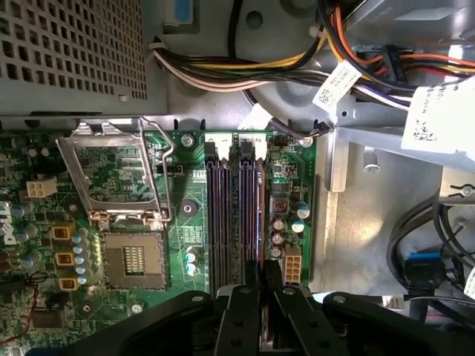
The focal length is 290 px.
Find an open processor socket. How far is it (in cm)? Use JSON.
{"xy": [133, 260], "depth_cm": 19.8}
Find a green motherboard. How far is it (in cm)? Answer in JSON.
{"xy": [185, 245], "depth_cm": 19.6}
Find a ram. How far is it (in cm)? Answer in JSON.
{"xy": [260, 215], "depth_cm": 18.4}
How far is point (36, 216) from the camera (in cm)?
19.3
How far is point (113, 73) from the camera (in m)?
0.11
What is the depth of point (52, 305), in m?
0.20
